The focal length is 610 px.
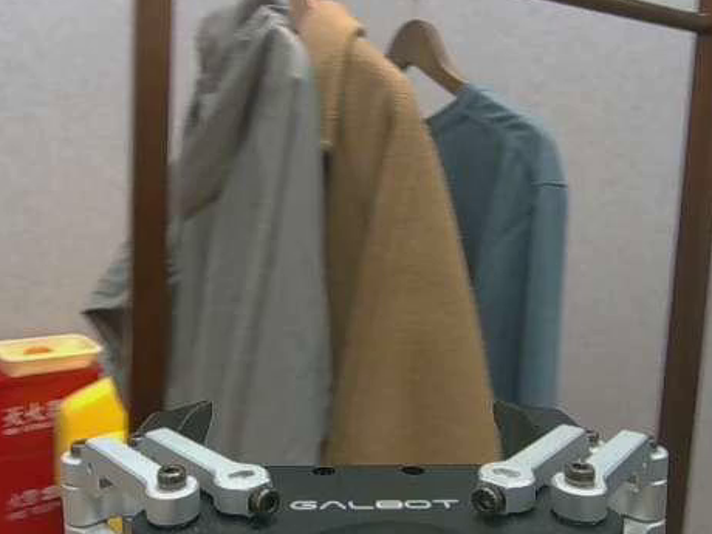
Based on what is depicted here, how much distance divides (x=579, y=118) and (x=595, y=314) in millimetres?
510

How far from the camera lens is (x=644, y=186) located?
5.092 ft

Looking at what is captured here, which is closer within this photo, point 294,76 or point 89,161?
point 294,76

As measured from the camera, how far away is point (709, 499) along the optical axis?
153.2cm

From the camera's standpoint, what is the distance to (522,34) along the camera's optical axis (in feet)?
5.432

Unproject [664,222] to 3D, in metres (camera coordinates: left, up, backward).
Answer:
(-0.756, 0.109, -1.535)

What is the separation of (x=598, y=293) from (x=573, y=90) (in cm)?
52.8

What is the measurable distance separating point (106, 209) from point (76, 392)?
2.018 feet

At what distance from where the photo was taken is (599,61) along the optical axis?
1.579m

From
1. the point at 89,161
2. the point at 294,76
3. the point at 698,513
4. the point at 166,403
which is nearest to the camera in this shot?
the point at 294,76

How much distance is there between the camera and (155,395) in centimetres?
67.8

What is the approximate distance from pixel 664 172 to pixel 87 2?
69.20 inches

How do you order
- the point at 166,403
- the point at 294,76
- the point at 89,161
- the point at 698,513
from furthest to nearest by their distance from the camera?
the point at 89,161, the point at 698,513, the point at 166,403, the point at 294,76

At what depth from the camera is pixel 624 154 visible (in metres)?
1.568

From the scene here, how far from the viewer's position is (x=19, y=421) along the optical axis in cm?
164.0

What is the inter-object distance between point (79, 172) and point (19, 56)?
380 mm

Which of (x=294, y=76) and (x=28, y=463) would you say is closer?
(x=294, y=76)

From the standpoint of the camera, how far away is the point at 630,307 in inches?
62.13

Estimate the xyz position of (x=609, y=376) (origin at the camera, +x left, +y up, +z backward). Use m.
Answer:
(-0.654, -0.286, -1.612)

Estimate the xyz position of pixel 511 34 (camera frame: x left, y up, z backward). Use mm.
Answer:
(-416, 623, -1667)

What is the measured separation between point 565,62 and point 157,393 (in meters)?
1.382

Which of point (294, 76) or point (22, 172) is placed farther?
point (22, 172)

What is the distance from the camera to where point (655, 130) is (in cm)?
153.6
